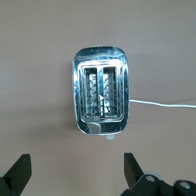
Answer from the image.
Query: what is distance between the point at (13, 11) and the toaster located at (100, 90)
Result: Somewhere around 47.7 centimeters.
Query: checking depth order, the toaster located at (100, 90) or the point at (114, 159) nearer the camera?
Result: I'd say the toaster located at (100, 90).
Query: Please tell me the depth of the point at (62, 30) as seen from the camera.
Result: 59.3 centimeters, roughly.
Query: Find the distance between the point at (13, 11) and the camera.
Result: It's roughly 58.2 centimeters from the lens.
